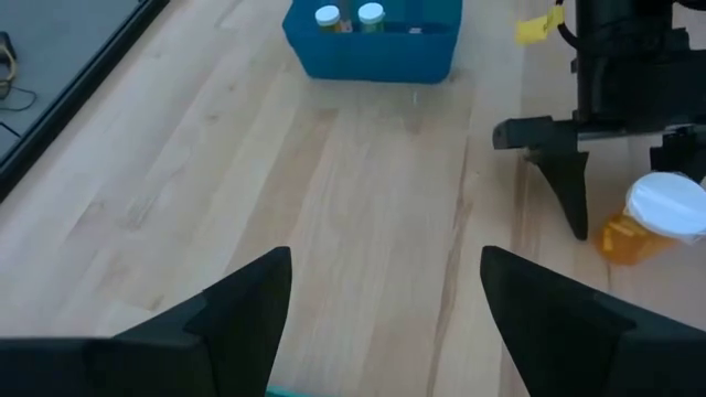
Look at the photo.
Q: Horizontal position check: is the white cap at x=665, y=196 right or left of the teal bin at x=395, y=55 in the image?
A: right
Q: The white cap at x=665, y=196 doesn't move, so does the teal bin at x=395, y=55 have to travel farther from the camera or closer to the camera to get to it?
A: closer
Q: Vertical direction only, in the image: which way is the white cap at x=665, y=196 from the teal bin at x=395, y=55, up or down?
A: down
